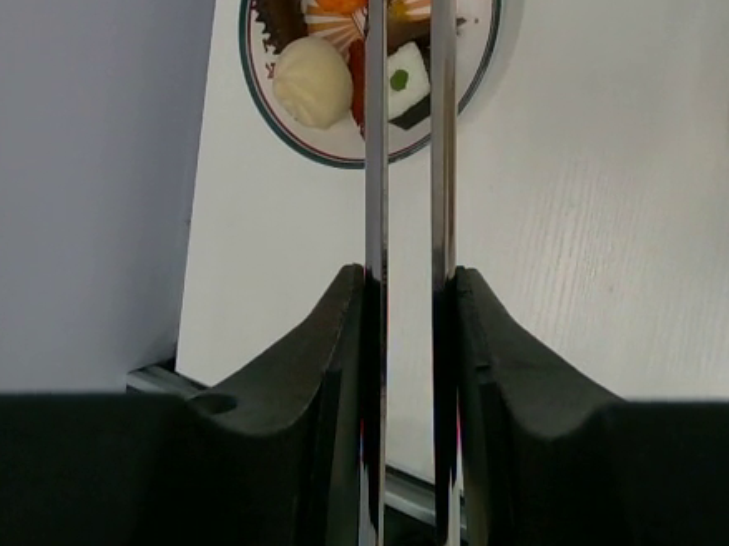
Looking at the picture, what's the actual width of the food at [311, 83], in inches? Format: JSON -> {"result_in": 2}
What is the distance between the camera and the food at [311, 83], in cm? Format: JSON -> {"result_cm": 40}
